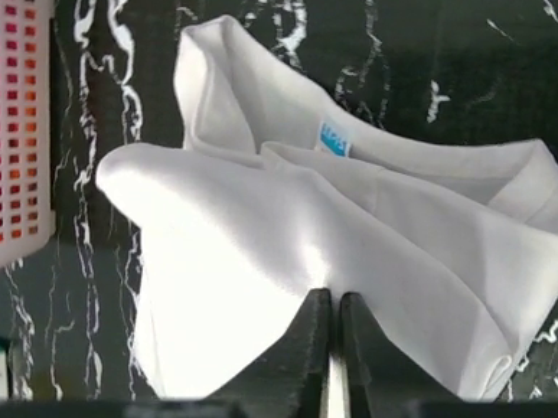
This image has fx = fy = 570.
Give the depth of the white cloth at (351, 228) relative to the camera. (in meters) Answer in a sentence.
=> From the viewpoint of this photo, the white cloth at (351, 228) is 0.158 meters away.
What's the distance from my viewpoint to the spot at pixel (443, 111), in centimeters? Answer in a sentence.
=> The spot at pixel (443, 111) lies at roughly 22.5 centimeters from the camera.
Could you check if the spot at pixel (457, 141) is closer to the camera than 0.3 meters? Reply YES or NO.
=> YES
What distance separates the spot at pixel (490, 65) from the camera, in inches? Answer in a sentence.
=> Along the camera's viewing axis, the spot at pixel (490, 65) is 8.3 inches out.
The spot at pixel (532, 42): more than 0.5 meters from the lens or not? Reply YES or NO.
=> NO
